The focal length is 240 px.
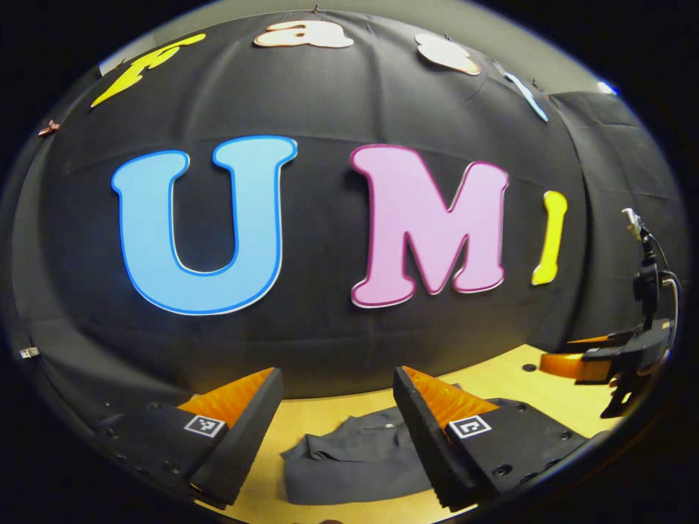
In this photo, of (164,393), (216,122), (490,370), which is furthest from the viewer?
(490,370)

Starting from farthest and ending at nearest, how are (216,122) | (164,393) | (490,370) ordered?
1. (490,370)
2. (164,393)
3. (216,122)

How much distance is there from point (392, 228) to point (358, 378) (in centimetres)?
37.4

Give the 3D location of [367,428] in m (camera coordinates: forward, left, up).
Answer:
(0.371, -0.042, -0.395)

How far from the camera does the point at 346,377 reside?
17.96 inches

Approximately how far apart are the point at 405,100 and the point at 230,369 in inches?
27.53

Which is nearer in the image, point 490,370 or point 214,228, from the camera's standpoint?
point 214,228

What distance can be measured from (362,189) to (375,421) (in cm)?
52.3

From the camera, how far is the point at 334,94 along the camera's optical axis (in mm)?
309

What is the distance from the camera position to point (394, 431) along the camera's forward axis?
356 mm

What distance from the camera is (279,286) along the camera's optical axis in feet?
1.167

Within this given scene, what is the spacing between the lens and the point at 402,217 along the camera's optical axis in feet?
1.204

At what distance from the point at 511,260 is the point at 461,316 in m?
0.192

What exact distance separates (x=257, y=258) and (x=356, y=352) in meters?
0.278

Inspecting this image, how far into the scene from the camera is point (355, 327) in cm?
41.0

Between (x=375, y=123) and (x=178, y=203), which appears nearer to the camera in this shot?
(x=178, y=203)

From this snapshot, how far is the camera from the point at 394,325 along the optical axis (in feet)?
1.399

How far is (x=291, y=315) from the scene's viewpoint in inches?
14.79

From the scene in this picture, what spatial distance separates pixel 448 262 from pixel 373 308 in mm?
171

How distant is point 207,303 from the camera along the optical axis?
329 mm

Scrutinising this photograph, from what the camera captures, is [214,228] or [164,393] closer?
[214,228]

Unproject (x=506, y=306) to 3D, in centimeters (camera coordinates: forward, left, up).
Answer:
(48.8, -40.1, -12.3)

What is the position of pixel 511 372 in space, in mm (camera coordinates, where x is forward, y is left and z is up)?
(488, -481, -360)
